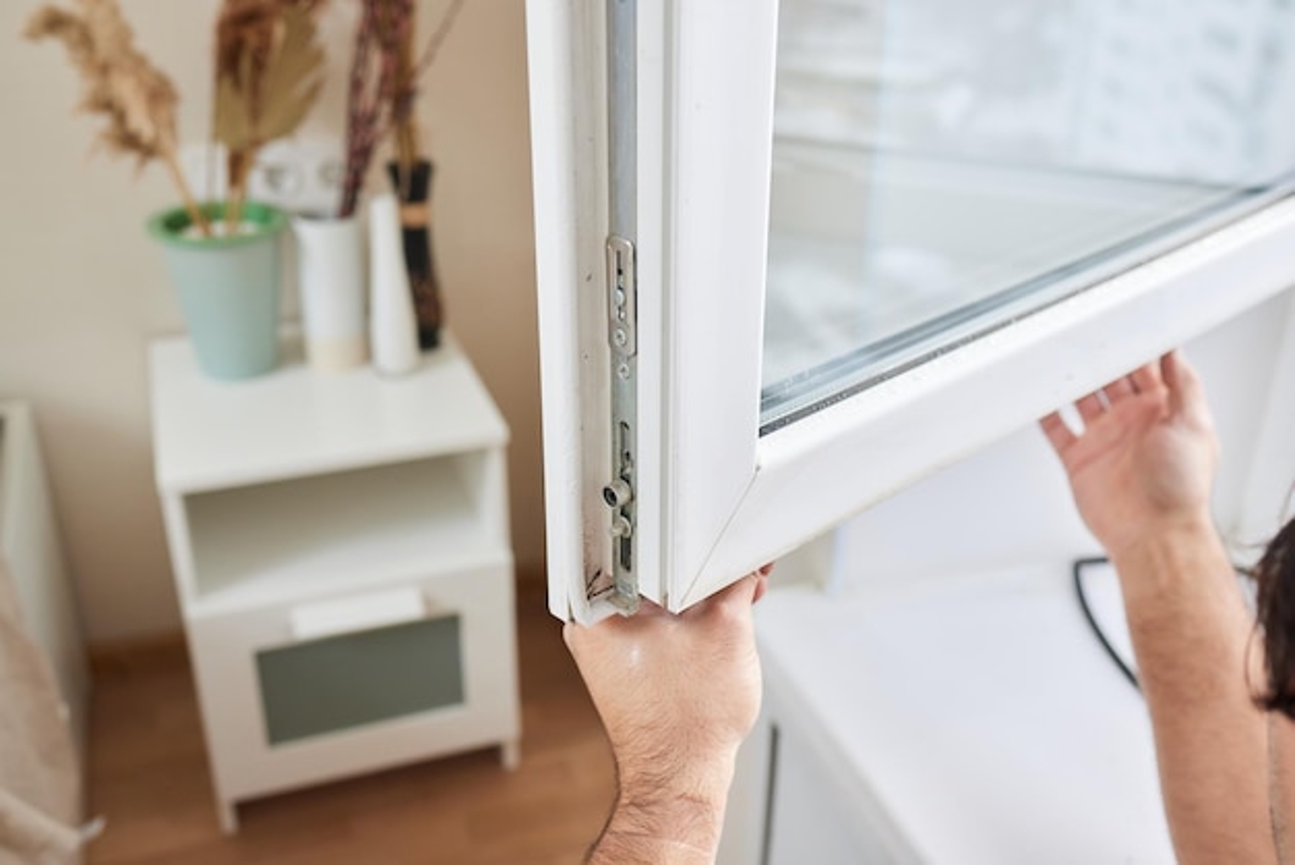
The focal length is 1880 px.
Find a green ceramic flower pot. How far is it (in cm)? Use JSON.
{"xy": [228, 286], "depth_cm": 197.1}
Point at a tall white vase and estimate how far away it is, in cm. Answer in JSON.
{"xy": [389, 292], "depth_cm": 200.5}
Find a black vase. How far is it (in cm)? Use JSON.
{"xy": [418, 247], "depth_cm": 204.8}
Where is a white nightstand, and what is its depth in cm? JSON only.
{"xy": [340, 565], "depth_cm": 194.9}
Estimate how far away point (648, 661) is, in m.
1.173
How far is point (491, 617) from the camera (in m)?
2.007
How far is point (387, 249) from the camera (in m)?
1.998
